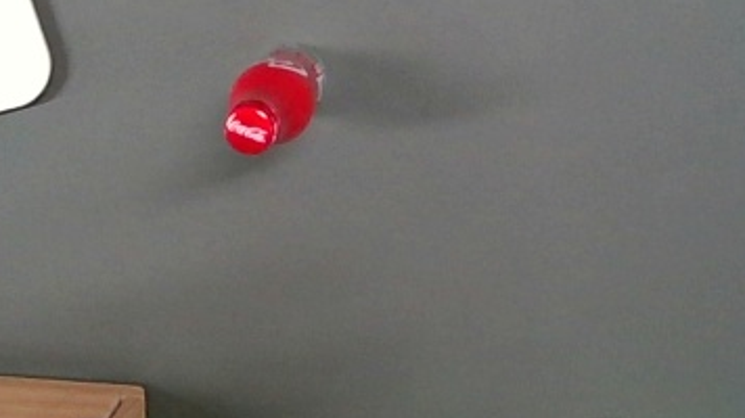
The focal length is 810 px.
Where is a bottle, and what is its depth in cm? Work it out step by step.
Position in the image: (273, 97)
Edges: (235, 82), (310, 120)
Span in the image = sqrt((310 - 235)**2 + (120 - 82)**2) = 84 px
Real span ~ 5.1 cm
Depth = focal length * real span / span in the image = 810 * 5.1 / 84 = 49.2 cm
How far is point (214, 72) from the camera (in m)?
0.60
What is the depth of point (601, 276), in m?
0.64
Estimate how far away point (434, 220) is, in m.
0.63
